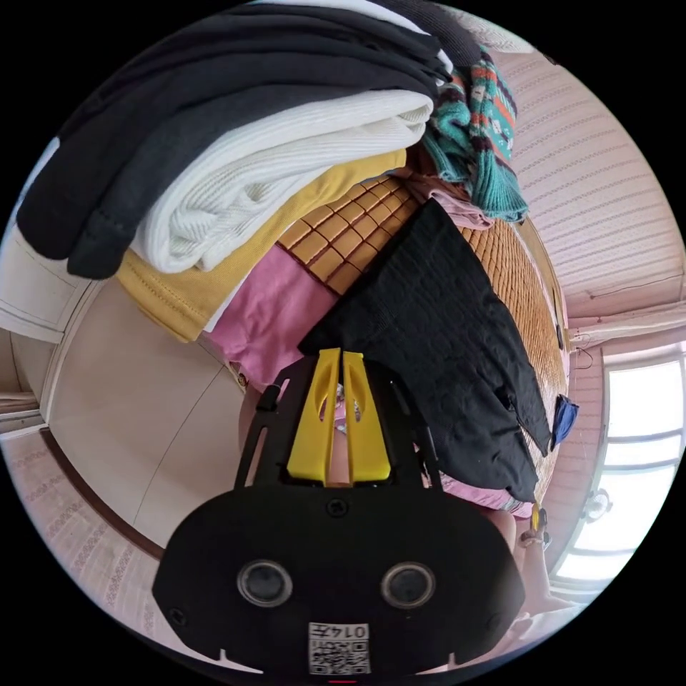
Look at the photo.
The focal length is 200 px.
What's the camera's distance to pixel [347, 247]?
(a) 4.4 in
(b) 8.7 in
b
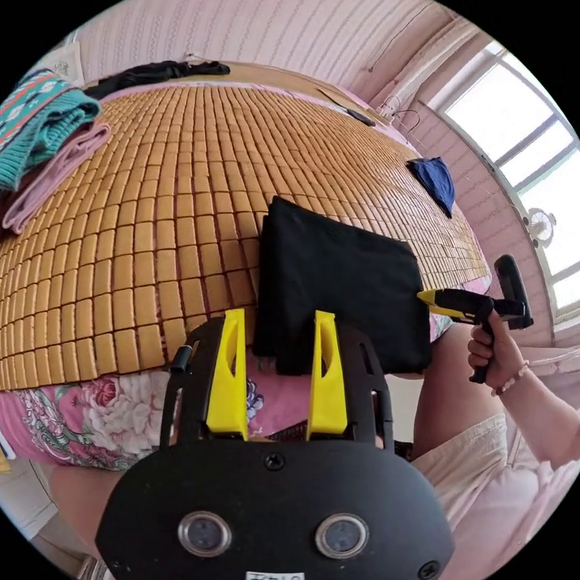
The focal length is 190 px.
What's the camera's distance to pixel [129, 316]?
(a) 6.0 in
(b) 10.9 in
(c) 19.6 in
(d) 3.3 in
a
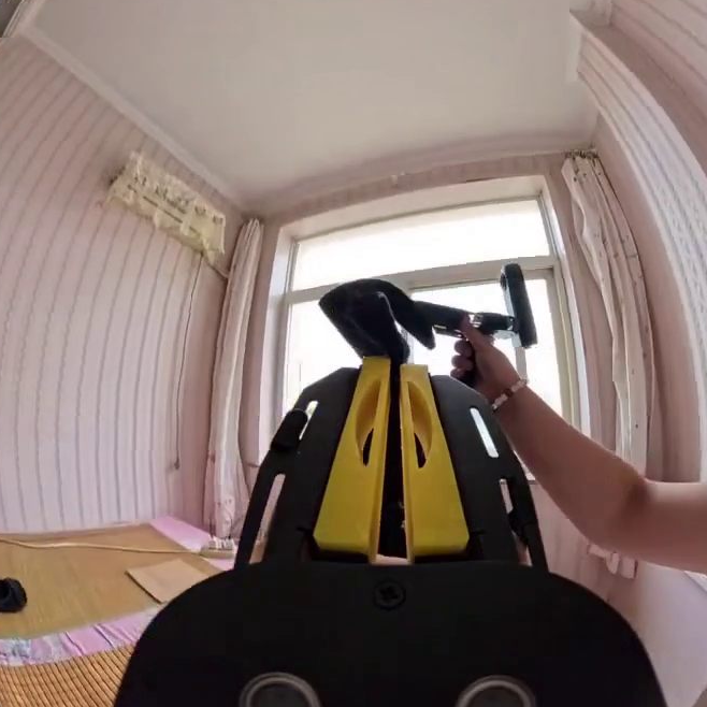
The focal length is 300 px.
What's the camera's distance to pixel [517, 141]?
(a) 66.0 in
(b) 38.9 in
a
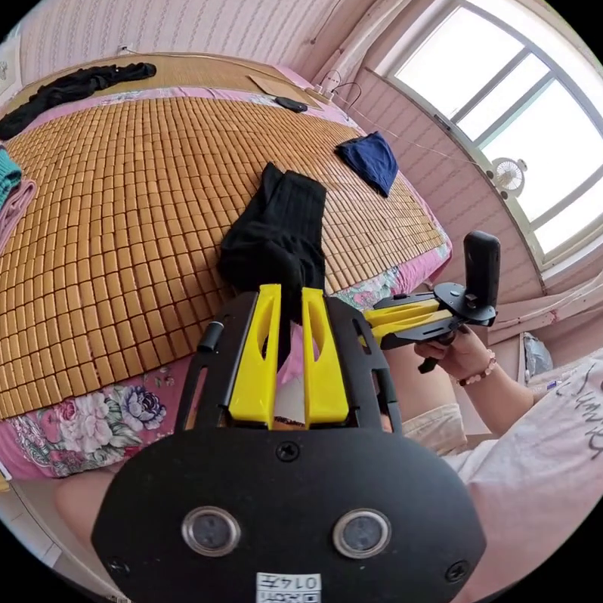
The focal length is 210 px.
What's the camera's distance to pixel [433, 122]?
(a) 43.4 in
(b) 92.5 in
a
